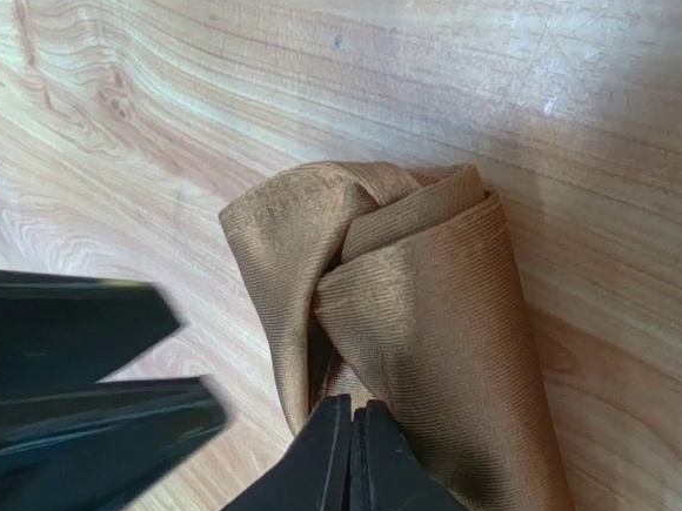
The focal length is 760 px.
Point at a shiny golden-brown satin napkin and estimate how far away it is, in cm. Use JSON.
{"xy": [367, 241], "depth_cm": 12.9}
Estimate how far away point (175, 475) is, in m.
0.333
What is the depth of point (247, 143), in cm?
20.9
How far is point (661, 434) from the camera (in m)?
0.132
